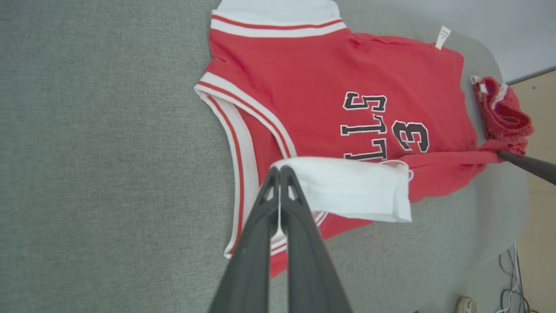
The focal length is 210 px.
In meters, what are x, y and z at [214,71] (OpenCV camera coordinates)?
(-0.052, -0.067, 0.176)

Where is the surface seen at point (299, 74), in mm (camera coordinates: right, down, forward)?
(24, -77, 213)

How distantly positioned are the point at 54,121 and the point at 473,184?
1.722 ft

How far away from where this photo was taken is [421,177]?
252mm

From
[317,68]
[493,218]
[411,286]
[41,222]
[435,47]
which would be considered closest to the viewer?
[41,222]

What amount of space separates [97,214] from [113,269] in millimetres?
41

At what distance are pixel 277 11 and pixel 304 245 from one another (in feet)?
0.762

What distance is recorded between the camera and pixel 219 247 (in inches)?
6.70

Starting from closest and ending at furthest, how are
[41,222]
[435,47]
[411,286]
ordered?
[41,222]
[411,286]
[435,47]

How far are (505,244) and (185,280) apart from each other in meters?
0.573

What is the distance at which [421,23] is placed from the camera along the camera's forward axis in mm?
354

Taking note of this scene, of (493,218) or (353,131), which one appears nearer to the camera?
(353,131)

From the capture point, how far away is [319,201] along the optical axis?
12.6 centimetres

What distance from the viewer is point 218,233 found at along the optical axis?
171 millimetres

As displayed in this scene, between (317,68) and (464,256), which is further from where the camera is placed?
(464,256)

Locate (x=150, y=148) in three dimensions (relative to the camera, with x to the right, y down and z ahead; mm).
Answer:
(-95, -2, 158)

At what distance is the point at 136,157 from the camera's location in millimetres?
154

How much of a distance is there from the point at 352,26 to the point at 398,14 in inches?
5.07

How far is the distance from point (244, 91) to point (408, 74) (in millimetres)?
245

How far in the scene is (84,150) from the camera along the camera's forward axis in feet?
0.470

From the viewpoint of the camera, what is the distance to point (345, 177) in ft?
0.432

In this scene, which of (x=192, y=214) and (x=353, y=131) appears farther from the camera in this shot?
(x=353, y=131)

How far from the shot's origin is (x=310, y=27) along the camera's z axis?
0.742 feet
